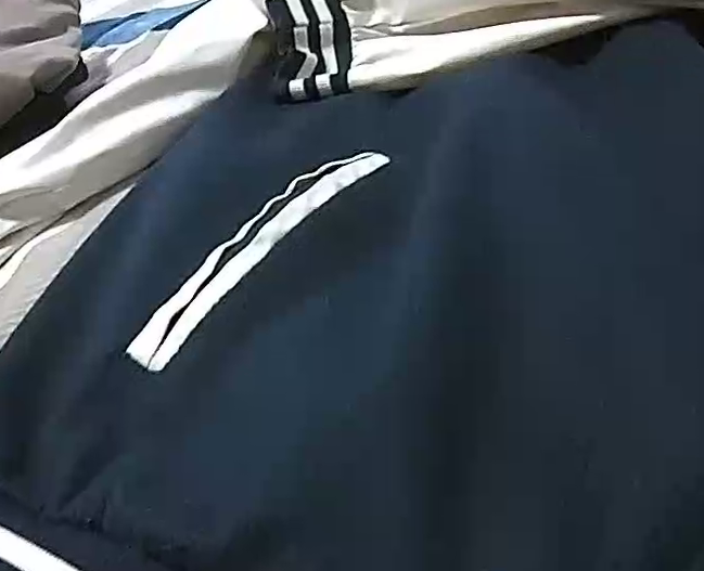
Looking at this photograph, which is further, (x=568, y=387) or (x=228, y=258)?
(x=228, y=258)

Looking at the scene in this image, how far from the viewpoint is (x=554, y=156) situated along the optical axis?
230 millimetres

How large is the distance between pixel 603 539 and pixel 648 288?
0.073 meters

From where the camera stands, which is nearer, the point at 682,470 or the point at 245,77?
the point at 682,470

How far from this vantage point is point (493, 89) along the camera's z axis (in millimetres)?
294

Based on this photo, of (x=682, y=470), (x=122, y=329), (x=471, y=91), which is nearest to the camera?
(x=682, y=470)

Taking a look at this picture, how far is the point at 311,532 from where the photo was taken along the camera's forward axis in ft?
0.470

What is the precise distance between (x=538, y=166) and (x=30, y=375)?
190 mm

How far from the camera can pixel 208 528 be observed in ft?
0.488

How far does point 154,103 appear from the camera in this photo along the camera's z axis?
0.379 metres

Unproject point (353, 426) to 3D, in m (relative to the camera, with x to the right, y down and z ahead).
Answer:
(0.001, 0.035, 0.164)

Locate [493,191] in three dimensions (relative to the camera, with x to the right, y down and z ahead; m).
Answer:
(0.048, -0.033, 0.223)

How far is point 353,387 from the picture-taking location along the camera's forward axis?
0.568ft

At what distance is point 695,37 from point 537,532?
268mm

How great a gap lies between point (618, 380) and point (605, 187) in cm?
8.1

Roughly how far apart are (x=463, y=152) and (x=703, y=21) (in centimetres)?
17.3

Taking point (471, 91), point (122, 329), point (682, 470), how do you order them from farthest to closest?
1. point (471, 91)
2. point (122, 329)
3. point (682, 470)

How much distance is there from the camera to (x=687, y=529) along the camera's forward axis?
12.0 cm

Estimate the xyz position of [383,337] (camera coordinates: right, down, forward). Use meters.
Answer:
(0.009, 0.014, 0.184)

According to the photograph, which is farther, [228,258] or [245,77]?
[245,77]

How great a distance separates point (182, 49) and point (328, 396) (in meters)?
0.302

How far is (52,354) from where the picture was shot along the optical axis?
0.711ft

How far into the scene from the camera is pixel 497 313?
0.587ft
